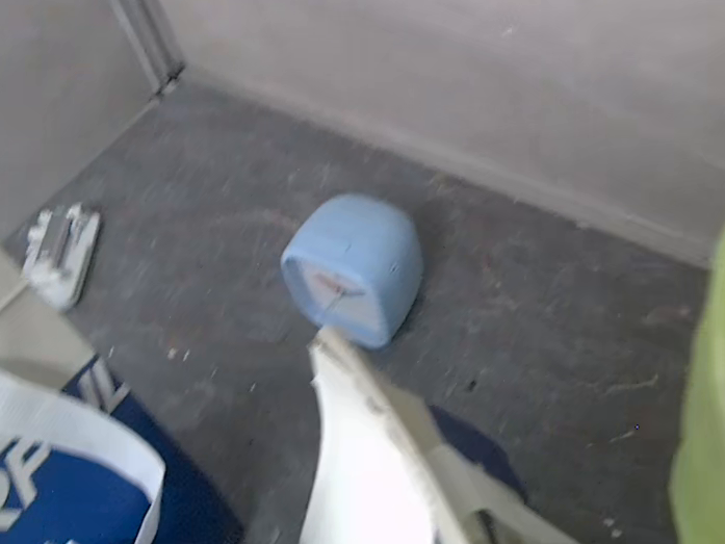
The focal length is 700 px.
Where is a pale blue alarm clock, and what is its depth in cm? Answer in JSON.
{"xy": [354, 249], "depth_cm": 50.0}
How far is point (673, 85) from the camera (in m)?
0.495
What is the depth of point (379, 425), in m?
0.223
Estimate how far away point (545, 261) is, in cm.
57.9
